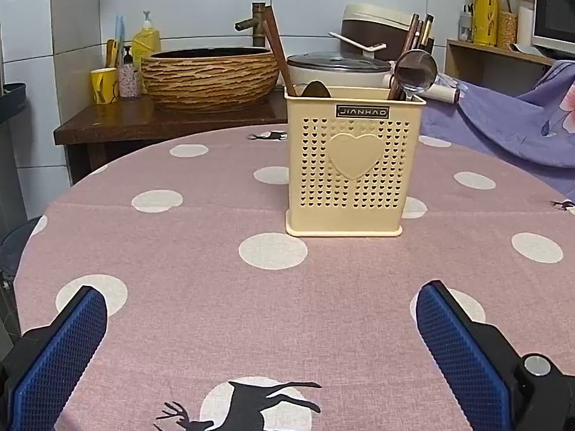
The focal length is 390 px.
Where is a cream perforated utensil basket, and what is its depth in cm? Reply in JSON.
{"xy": [352, 142], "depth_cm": 37.9}
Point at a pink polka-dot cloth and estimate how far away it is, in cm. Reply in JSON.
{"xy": [264, 384], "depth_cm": 24.1}
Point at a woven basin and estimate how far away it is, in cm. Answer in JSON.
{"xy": [212, 76], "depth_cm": 88.8}
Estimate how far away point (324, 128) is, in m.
0.38
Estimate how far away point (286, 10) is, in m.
1.25
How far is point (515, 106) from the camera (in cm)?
86.2
